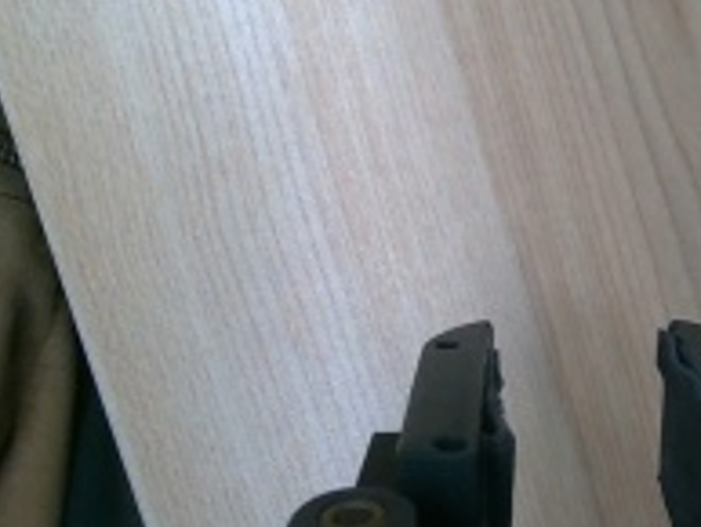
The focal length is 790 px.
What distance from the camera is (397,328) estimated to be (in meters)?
0.14

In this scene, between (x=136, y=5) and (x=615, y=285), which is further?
(x=136, y=5)

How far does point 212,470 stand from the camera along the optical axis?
0.15 m

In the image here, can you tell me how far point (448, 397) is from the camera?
3.21 inches

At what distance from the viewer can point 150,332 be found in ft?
0.51

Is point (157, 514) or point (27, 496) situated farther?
point (27, 496)

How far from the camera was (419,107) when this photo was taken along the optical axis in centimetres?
14.3

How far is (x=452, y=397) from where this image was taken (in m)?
0.08

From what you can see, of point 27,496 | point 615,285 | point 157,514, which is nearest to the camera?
point 615,285

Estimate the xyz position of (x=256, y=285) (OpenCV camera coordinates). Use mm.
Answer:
(-16, 4, 151)

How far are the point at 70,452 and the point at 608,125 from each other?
166 millimetres

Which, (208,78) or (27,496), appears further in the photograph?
(27,496)

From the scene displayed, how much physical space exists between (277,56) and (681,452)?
0.328 ft

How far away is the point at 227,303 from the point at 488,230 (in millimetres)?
50

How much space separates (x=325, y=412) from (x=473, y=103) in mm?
62

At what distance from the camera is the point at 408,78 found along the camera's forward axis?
0.14 m

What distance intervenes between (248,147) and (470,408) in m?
0.09

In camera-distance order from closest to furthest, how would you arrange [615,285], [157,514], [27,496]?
[615,285] → [157,514] → [27,496]

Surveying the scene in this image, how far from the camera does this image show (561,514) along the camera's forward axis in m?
0.14

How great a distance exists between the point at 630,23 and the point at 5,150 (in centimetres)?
15.2

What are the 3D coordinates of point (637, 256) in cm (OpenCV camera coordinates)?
(5.0, -0.2, 13.3)

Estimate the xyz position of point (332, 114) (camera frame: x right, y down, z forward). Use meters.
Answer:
(-0.002, -0.026, 0.147)

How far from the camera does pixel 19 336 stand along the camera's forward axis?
0.21 meters
